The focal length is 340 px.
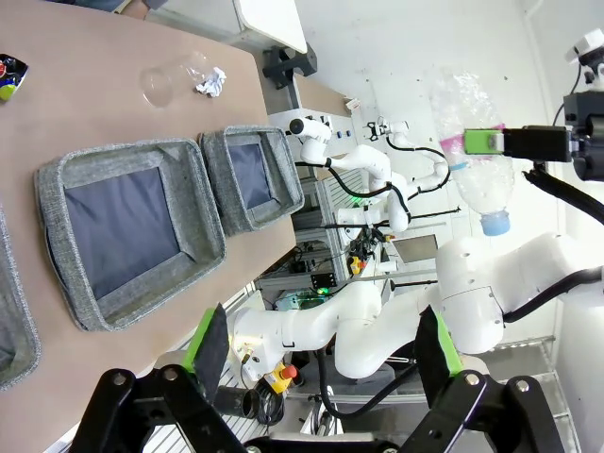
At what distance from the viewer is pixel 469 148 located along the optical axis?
294 millimetres

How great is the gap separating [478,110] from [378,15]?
2.597m

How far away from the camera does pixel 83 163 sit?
0.399m

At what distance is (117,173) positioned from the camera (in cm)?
46.5

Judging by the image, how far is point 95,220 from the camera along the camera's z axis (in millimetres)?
425

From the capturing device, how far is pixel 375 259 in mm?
2203

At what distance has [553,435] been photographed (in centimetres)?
6.1

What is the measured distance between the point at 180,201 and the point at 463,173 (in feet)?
1.515

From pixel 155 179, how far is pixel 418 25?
2.537 metres

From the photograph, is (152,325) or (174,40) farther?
(174,40)

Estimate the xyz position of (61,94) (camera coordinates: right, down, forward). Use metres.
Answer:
(-0.349, -0.195, 0.374)

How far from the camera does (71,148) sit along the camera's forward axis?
1.295ft

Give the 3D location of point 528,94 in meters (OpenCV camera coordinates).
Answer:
(1.738, -1.063, 2.128)

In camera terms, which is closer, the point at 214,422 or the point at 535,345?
the point at 214,422

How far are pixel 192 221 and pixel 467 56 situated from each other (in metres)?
2.540

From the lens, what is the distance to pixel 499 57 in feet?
6.943

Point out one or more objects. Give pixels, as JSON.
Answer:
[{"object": "dark blue soda can", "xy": [8, 78]}]

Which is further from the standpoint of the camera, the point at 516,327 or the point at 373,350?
the point at 516,327
